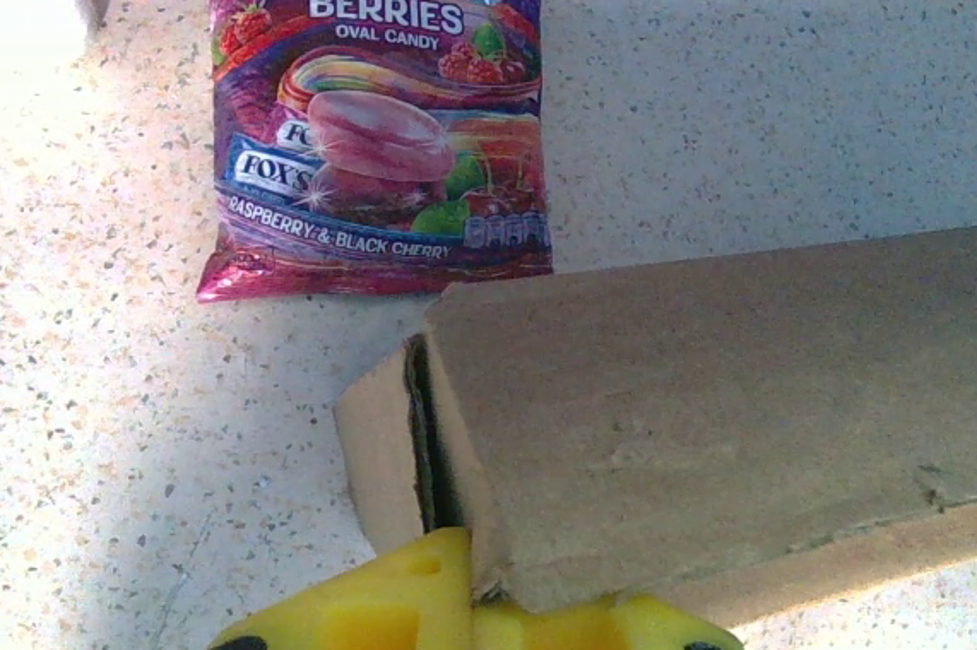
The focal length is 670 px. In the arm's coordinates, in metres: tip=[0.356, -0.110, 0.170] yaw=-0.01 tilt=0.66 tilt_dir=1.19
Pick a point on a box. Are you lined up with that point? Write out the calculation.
Box: pixel (743, 438)
Spot straight below the gripper: (368, 486)
Error right in the picture ≈ 0.032 m
Error up in the picture ≈ 0.018 m
Picture right, in the arm's axes = (cos(yaw), sin(yaw)) = (cos(-0.01), sin(-0.01)) = (1.000, -0.010)
Picture up, in the arm's axes = (-sin(yaw), cos(yaw)) = (0.010, 1.000)
Move = error right × picture right + error up × picture up = 0.032 × (1.000, -0.010) + 0.018 × (0.010, 1.000) = (0.032, 0.018) m
Goal = tip + move = (0.356, -0.110) + (0.032, 0.018) = (0.388, -0.092) m
Length of the move = √(0.032² + 0.018²) = 0.037 m
Lined up (within 0.02 m)? 0.037 ≥ 0.02, so no
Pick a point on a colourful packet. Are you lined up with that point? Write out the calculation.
Colourful packet: pixel (378, 166)
Spot straight below the gripper: (368, 486)
Error right in the picture ≈ 0.000 m
Error up in the picture ≈ 0.104 m
Picture right, in the arm's axes = (cos(yaw), sin(yaw)) = (cos(-0.01), sin(-0.01)) = (1.000, -0.010)
Picture up, in the arm's axes = (-sin(yaw), cos(yaw)) = (0.010, 1.000)
Move = error right × picture right + error up × picture up = 0.000 × (1.000, -0.010) + 0.104 × (0.010, 1.000) = (0.001, 0.104) m
Goal = tip + move = (0.356, -0.110) + (0.001, 0.104) = (0.357, -0.006) m
Length of the move = √(0.001² + 0.104²) = 0.104 m
Lined up (within 0.02 m)? 0.104 ≥ 0.02, so no
